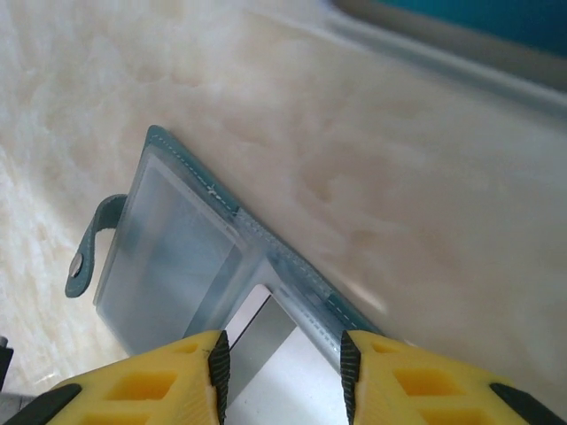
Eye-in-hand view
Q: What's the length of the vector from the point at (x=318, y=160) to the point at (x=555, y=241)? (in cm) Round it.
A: 6cm
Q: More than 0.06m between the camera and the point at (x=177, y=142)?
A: yes
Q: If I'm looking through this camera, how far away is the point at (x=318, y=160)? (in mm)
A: 108mm
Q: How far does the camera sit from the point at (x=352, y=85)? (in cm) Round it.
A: 10cm
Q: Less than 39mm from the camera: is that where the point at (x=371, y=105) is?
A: no
